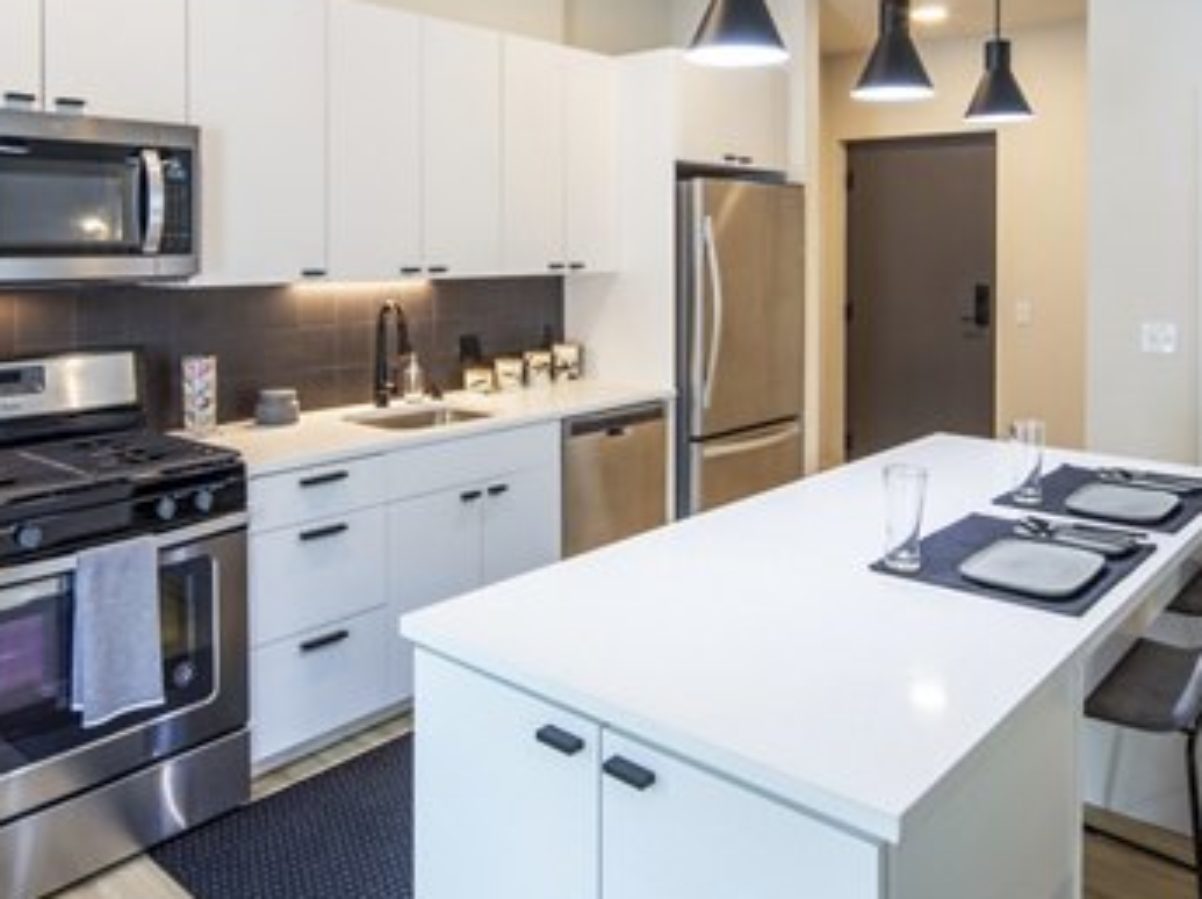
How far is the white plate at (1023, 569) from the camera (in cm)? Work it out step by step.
Edges: (968, 556), (1096, 581)
Actual span ≈ 22.8 cm
Span in pixels = √((1096 - 968)² + (581 - 556)²) = 130 px
Focal length ≈ 1130 px
Distance from the camera = focal length · actual span / span in pixels = 1130 · 22.8 / 130 = 198.2 cm
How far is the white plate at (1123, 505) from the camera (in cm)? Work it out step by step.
Edges: (1066, 497), (1175, 511)
Actual span ≈ 23.9 cm
Span in pixels = √((1175 - 1066)² + (511 - 497)²) = 110 px
Distance from the camera = focal length · actual span / span in pixels = 1130 · 23.9 / 110 = 245.5 cm
